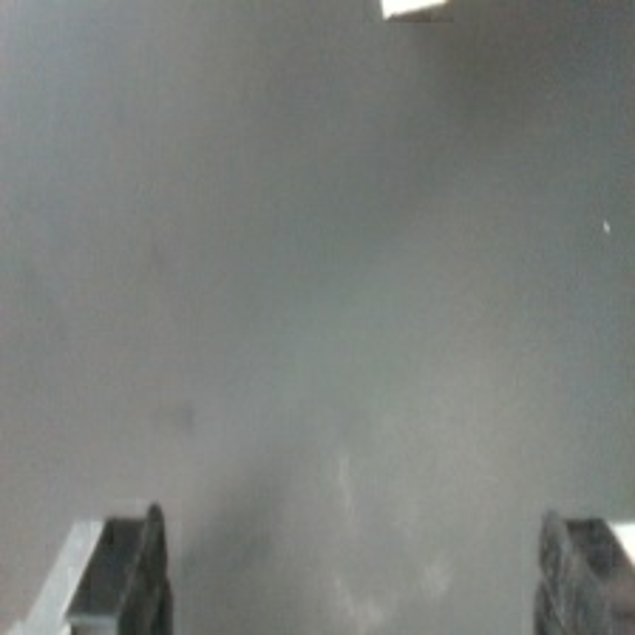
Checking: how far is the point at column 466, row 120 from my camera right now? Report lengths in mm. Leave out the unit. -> 148
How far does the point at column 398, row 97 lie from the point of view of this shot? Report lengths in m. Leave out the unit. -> 0.143
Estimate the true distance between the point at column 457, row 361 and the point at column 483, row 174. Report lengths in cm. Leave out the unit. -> 3.8
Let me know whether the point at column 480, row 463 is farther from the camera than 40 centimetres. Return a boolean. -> false
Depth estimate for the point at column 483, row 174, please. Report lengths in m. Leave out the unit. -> 0.152
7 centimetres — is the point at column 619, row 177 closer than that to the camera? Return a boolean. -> false
